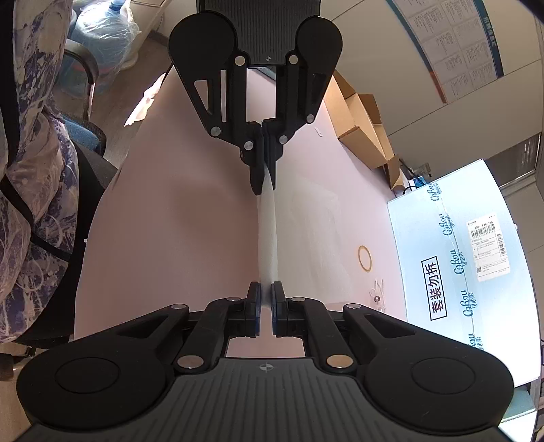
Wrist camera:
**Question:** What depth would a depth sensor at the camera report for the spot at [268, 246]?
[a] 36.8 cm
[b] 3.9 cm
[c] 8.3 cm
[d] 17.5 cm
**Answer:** [d]

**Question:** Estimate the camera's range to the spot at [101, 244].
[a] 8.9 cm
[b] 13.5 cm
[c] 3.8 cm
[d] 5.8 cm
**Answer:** [b]

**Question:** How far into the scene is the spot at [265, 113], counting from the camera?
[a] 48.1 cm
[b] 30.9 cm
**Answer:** [b]

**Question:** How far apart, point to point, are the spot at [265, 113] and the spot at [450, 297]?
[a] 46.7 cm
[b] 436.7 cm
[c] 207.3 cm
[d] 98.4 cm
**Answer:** [a]

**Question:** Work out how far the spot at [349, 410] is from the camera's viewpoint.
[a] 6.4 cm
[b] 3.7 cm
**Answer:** [b]

